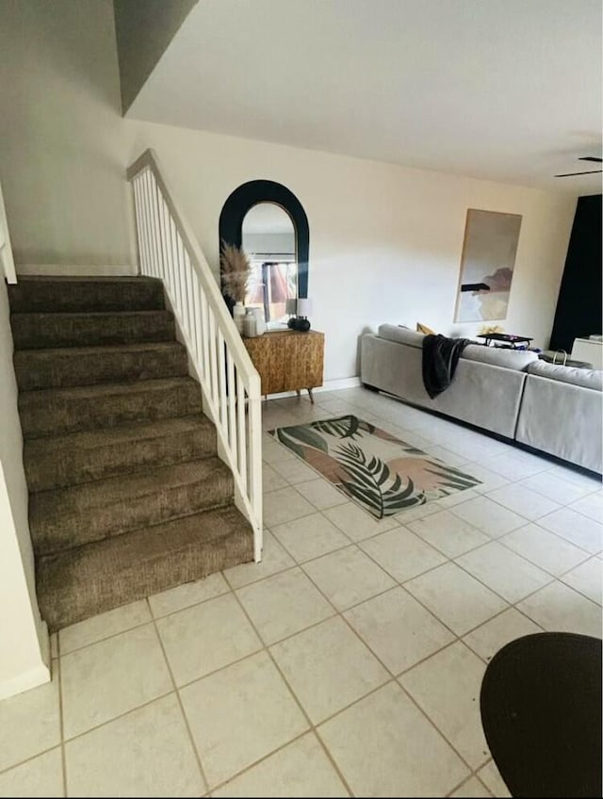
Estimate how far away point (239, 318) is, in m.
3.924
